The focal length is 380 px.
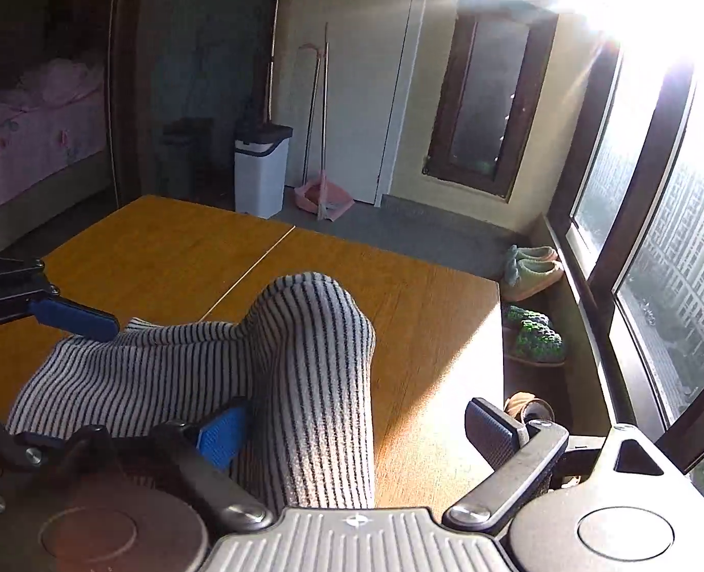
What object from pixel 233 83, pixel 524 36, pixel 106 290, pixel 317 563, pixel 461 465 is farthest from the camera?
pixel 233 83

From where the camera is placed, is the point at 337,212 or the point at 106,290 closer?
the point at 106,290

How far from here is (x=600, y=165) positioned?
1339 mm

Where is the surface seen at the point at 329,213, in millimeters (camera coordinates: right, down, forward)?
(-103, -330, 1727)

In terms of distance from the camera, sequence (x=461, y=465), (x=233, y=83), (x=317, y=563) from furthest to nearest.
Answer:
(x=233, y=83)
(x=461, y=465)
(x=317, y=563)

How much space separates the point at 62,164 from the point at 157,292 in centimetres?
151.2

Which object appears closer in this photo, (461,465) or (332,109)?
(461,465)

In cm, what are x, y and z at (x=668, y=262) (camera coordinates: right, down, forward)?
(84.0, -8.2, 75.9)

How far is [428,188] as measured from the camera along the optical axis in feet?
6.006

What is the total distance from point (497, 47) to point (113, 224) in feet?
5.427

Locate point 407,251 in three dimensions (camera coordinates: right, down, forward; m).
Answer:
(0.231, -0.146, 1.589)

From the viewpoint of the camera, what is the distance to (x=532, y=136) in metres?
1.518

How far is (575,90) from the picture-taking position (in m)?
1.329

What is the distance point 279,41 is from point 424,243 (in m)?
1.199

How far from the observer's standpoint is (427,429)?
0.281m

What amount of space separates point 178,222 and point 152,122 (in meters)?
0.873

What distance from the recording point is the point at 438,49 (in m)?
1.452

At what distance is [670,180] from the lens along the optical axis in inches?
31.09

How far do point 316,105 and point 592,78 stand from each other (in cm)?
128.5

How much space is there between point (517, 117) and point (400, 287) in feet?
4.919

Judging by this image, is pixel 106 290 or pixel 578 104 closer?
pixel 106 290

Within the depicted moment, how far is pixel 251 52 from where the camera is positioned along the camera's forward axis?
156.7 cm

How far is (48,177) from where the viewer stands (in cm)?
122.3
